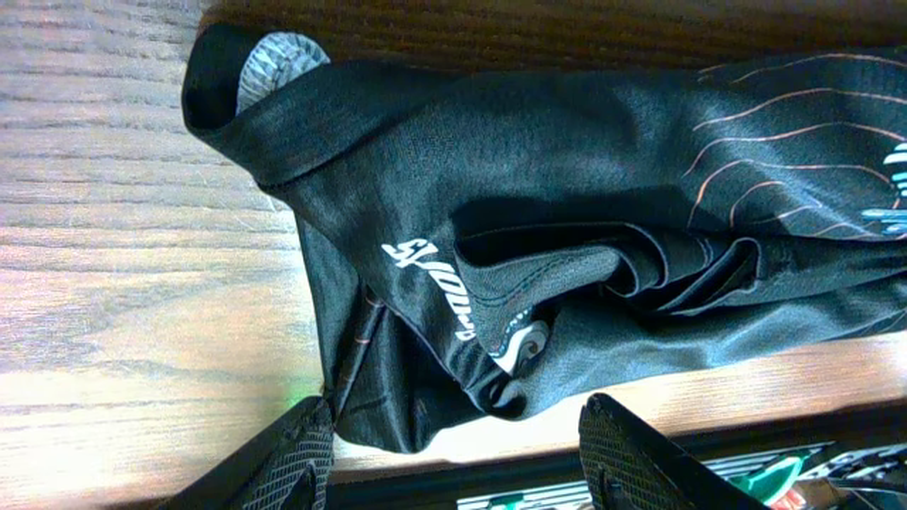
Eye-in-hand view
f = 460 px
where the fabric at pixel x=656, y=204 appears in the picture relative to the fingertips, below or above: above
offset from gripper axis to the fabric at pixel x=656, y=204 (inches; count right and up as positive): 2.0, 1.3
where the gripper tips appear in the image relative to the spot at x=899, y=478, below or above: above
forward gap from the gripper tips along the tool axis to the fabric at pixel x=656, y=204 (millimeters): 38
